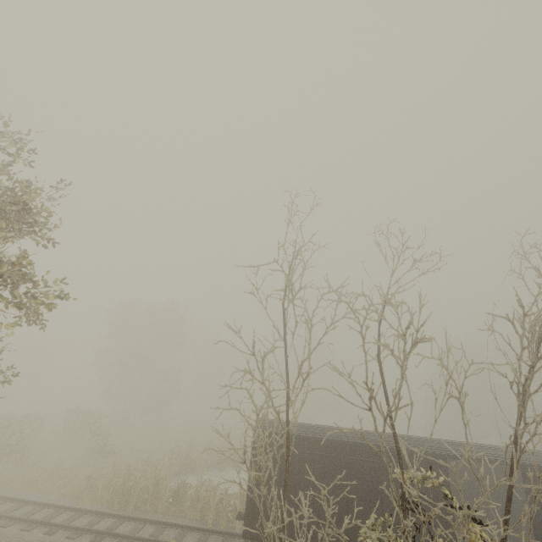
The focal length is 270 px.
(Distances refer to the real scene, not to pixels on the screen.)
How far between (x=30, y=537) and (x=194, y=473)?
13334 mm

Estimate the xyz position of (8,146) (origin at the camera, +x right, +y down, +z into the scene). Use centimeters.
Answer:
(-569, -269, 587)

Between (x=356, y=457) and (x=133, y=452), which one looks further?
(x=133, y=452)

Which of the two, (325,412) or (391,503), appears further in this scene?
(325,412)

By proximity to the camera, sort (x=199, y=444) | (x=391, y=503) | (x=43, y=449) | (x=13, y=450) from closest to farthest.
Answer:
1. (x=391, y=503)
2. (x=13, y=450)
3. (x=43, y=449)
4. (x=199, y=444)

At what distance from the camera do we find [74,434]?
2647 cm

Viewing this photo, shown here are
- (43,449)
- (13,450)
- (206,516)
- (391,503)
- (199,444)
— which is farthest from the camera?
(199,444)

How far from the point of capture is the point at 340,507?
1058cm

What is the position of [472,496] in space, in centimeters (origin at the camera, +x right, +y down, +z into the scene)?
(969, 1088, 1306)

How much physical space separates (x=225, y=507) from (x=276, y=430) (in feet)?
18.7

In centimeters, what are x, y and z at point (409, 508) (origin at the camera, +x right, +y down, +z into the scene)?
(274, 469, 536)

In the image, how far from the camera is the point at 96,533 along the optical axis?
456 inches

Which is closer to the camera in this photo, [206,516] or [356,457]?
[356,457]

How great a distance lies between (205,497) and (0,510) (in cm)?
964

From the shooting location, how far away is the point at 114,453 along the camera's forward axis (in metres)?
23.3

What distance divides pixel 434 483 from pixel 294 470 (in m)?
7.48

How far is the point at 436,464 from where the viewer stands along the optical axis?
35.7 feet

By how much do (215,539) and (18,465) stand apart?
16.4 meters

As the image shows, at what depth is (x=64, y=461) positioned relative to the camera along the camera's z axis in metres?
20.3
